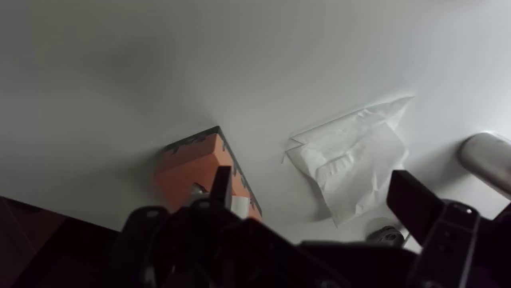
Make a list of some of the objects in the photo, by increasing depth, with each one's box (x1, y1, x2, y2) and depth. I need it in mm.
1. orange box: [155, 126, 262, 220]; 488 mm
2. silver metal cylinder: [458, 132, 511, 198]; 582 mm
3. white plastic bag: [286, 94, 412, 225]; 621 mm

